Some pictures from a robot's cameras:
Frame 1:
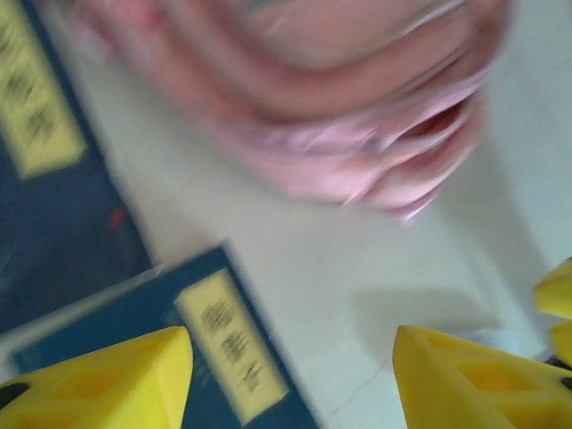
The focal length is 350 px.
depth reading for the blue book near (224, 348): 22.2 cm
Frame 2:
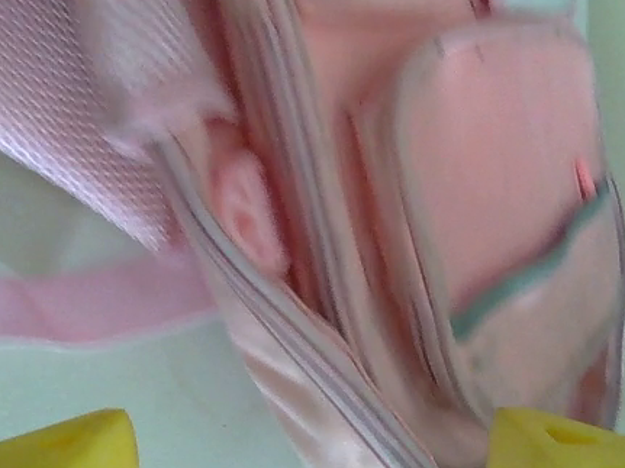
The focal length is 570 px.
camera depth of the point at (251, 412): 23.8 cm
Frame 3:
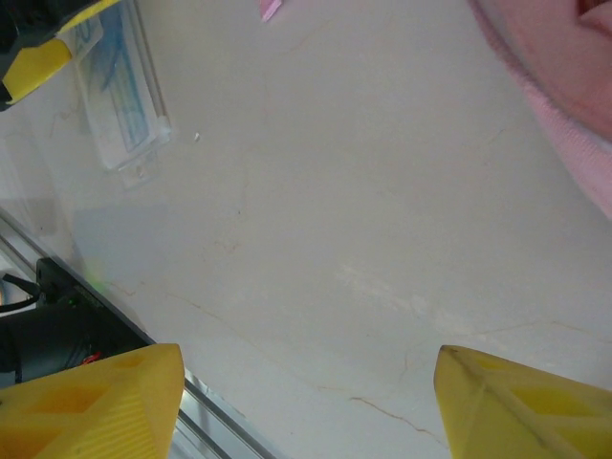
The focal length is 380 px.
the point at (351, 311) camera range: 18.6 cm
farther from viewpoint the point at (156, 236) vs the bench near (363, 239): the point at (156, 236)
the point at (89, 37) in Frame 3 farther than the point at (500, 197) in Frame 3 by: 14.8 cm
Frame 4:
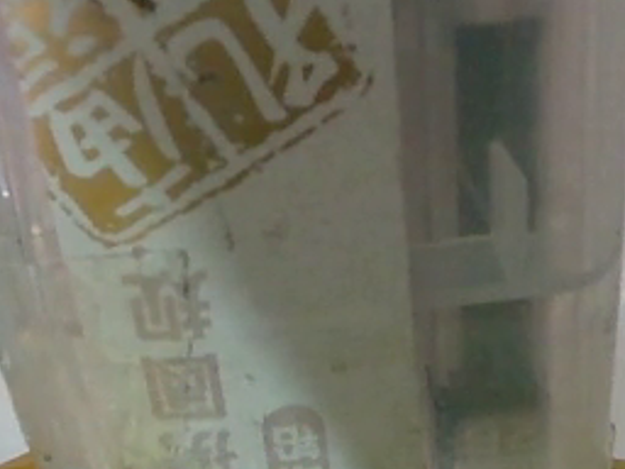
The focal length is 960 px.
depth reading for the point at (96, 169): 6.7 cm
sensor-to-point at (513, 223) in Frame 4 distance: 7.1 cm
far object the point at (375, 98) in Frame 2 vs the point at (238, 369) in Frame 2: the point at (238, 369) in Frame 2
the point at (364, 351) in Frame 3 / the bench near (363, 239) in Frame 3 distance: 5.6 cm
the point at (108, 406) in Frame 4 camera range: 7.6 cm
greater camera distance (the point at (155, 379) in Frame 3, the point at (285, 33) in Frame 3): the point at (285, 33) in Frame 3
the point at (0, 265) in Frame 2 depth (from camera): 15.9 cm
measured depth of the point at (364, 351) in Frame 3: 18.4 cm
